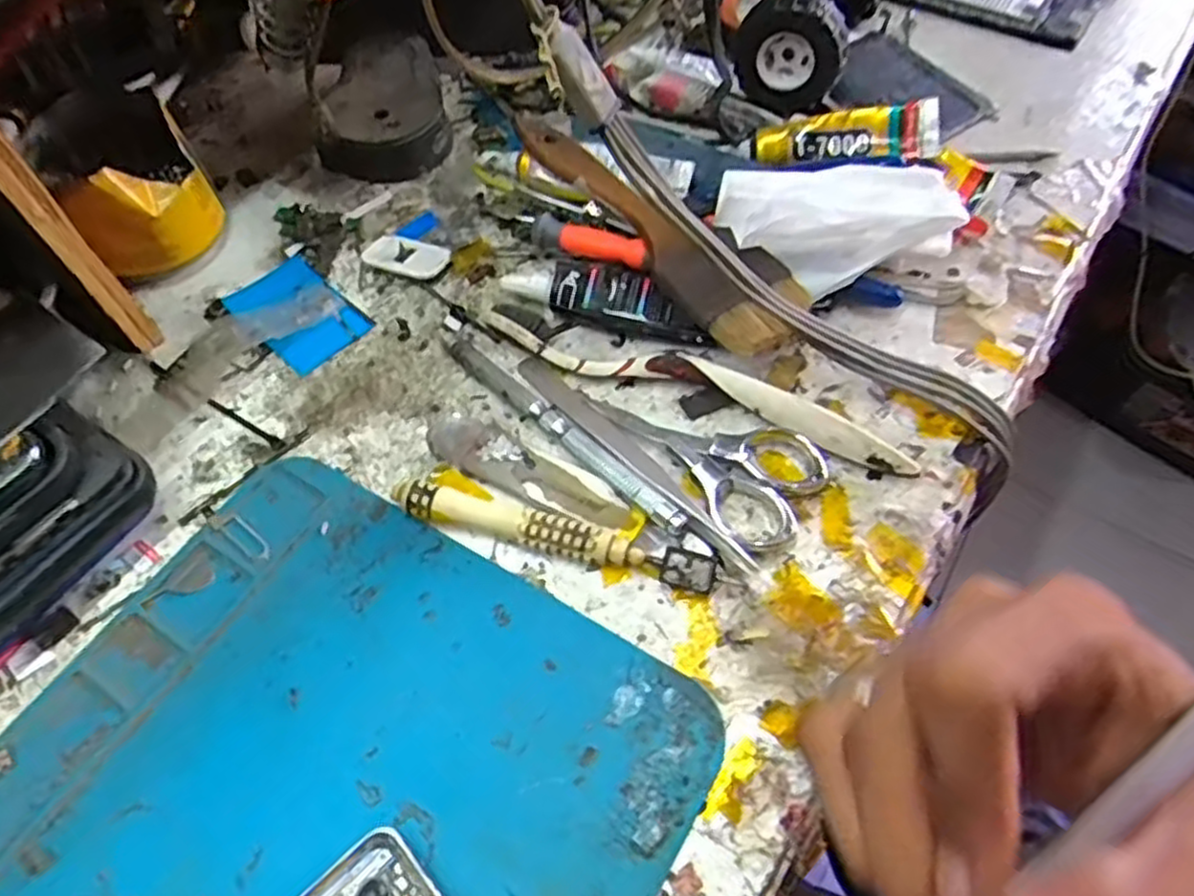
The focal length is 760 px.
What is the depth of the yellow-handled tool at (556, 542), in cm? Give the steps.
Edge pixels: (394, 492), (716, 579)
Real size parallel to the image plane ≈ 11.7 cm
Apparent size = √((716 − 394)² + (579 − 492)²) = 334 px
Distance from the camera = focal length × real size ÷ apparent size = 760 × 11.7 ÷ 334 = 26.6 cm
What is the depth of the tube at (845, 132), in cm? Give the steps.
Edge pixels: (749, 153), (940, 125)
Real size parallel to the image plane ≈ 9.1 cm
Apparent size = √((940 − 749)² + (153 − 125)²) = 193 px
Distance from the camera = focal length × real size ÷ apparent size = 760 × 9.1 ÷ 193 = 35.8 cm
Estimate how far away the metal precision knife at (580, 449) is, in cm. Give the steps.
Edge pixels: (444, 326), (712, 556)
Real size parallel to the image plane ≈ 13.6 cm
Apparent size = √((712 − 444)² + (556 − 326)²) = 353 px
Distance from the camera = focal length × real size ÷ apparent size = 760 × 13.6 ÷ 353 = 29.3 cm
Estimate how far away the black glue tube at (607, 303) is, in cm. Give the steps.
Edge pixels: (505, 275), (713, 344)
Real size parallel to the image plane ≈ 9.3 cm
Apparent size = √((713 − 505)² + (344 − 275)²) = 219 px
Distance from the camera = focal length × real size ÷ apparent size = 760 × 9.3 ÷ 219 = 32.3 cm
